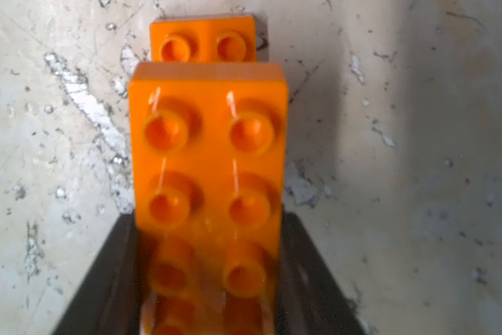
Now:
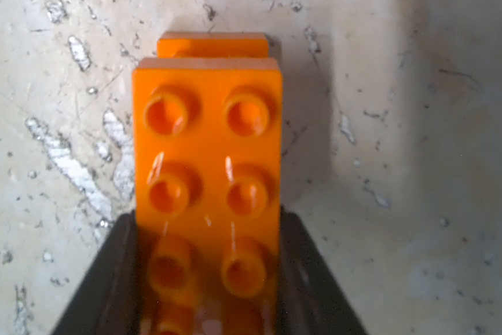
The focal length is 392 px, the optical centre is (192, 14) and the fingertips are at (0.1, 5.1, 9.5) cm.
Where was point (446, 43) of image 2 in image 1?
out of view
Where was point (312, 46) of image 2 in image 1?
out of view
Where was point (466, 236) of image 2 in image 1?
[469, 177]
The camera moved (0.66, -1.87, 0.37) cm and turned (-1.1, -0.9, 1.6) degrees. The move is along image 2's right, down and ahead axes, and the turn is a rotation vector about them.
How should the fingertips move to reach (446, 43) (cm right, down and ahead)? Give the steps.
In image 1: out of view, so can't triangulate
Depth by eye ≈ 10.5 cm
Right of the camera = (x - centre x) · depth / focal length = (446 - 192) · 10.5 / 392 = 6.8 cm
Down from the camera = (y - centre y) · depth / focal length = (43 - 14) · 10.5 / 392 = 0.8 cm
Offset = (right, down, depth) - fingertips = (6.8, 0.8, 10.5) - (0.1, 5.1, 9.5) = (6.7, -4.3, 1.0) cm
Between the fingers? no
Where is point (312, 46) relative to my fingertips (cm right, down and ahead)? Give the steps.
In image 1: out of view, so can't triangulate
Depth by eye ≈ 10.7 cm
Right of the camera = (x - centre x) · depth / focal length = (312 - 192) · 10.7 / 392 = 3.3 cm
Down from the camera = (y - centre y) · depth / focal length = (46 - 14) · 10.7 / 392 = 0.9 cm
Offset = (right, down, depth) - fingertips = (3.3, 0.9, 10.7) - (0.1, 5.1, 9.5) = (3.2, -4.2, 1.2) cm
Between the fingers? no
